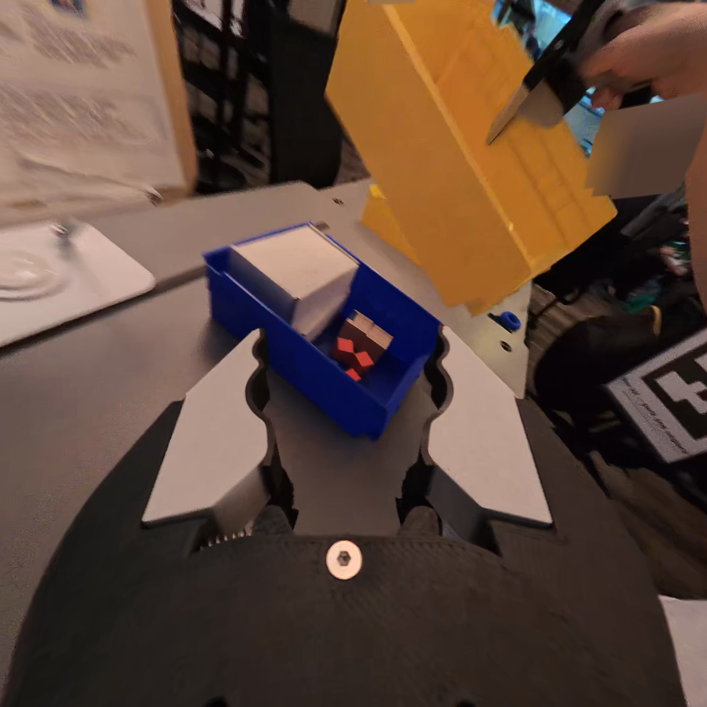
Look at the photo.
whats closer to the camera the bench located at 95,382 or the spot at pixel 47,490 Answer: Comparing how far the bench located at 95,382 and the spot at pixel 47,490 are from the camera, the nearer is the spot at pixel 47,490.
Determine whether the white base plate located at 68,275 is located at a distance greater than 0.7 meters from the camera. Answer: nope
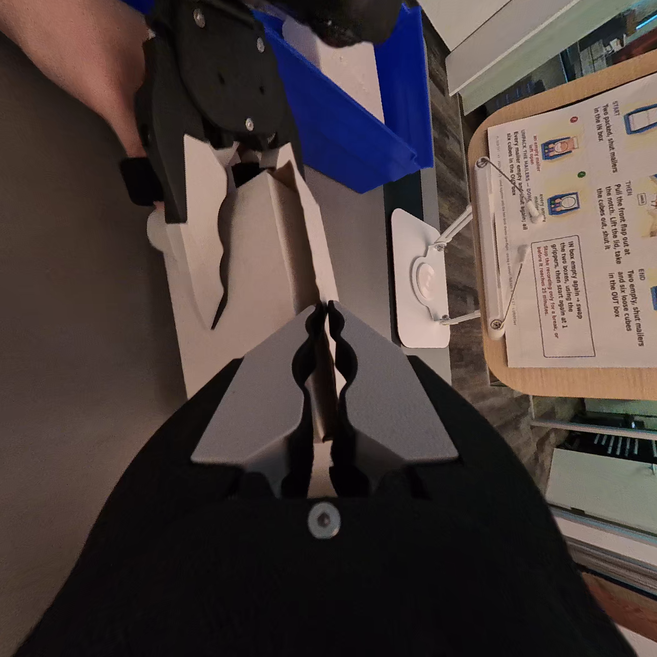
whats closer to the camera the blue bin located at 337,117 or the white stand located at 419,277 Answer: Comparing how far the blue bin located at 337,117 and the white stand located at 419,277 are from the camera, the nearer is the blue bin.
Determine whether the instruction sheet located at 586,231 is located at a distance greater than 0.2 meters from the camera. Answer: yep
